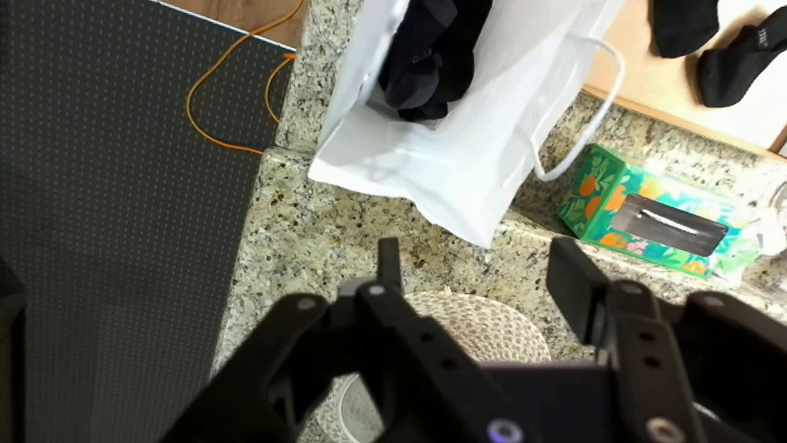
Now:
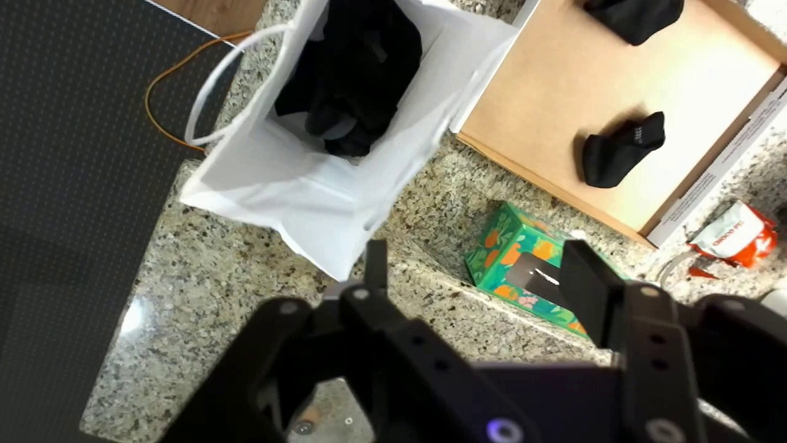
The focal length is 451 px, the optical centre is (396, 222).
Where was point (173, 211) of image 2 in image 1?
[261, 204]
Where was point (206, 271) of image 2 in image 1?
[301, 261]
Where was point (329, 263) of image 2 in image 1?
[470, 227]
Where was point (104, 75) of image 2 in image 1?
[145, 90]
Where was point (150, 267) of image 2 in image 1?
[245, 266]
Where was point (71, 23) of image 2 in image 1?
[105, 44]
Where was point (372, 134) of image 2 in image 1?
[452, 91]
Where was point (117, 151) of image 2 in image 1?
[168, 164]
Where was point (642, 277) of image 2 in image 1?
[753, 204]
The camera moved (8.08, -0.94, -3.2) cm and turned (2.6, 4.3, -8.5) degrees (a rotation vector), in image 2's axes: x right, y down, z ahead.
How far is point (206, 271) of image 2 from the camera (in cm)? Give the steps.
Same point in image 1: (301, 261)
Lens distortion: small
Corrected for the turn = (301, 261) rotated by (-2.6, -4.3, 8.5) degrees = (258, 265)
Disparity in x = 258 - 206 = 52 px
Pixels from centre = 258 - 396 = -138 px
Depth = (focal length * move right - pixels from centre * move ahead) / disparity = (451 * 8.08 - (-138) * (-3.2)) / 52 = (3644.08 - 441.6) / 52 = 3202.48 / 52 = 61.6 cm
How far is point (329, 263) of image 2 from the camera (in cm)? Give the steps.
Same point in image 1: (470, 227)
Lens distortion: small
Corrected for the turn = (470, 227) rotated by (-2.6, -4.3, 8.5) degrees = (433, 256)
Disparity in x = 433 - 329 = 104 px
Pixels from centre = 433 - 396 = 37 px
Depth = (focal length * move right - pixels from centre * move ahead) / disparity = (451 * 8.08 - 37 * (-3.2)) / 104 = (3644.08 - (-118.4)) / 104 = 3762.48 / 104 = 36.2 cm
